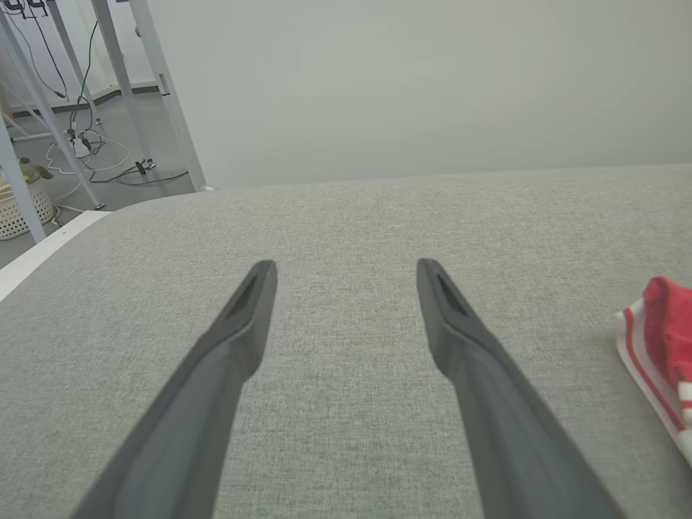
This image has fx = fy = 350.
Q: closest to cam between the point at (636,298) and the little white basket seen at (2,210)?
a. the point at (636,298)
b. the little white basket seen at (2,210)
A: a
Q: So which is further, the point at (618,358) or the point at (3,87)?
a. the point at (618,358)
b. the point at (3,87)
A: b
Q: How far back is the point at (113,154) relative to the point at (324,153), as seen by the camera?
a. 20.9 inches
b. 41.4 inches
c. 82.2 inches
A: b
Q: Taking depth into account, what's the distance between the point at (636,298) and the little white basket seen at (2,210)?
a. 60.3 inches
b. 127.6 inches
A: a
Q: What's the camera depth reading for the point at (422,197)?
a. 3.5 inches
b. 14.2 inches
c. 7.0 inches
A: b
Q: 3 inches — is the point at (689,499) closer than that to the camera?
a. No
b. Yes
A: a
